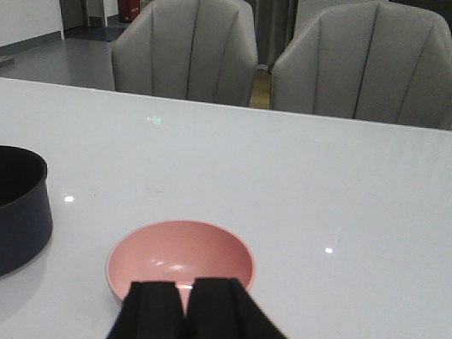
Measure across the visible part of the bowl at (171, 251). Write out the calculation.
Physical size ≈ 13.2 cm
Opposite edges: (106, 264), (254, 264)
Size in pixels = 254 - 106 = 148 px
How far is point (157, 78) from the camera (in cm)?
144.1
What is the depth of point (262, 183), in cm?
62.2
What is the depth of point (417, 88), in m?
1.121
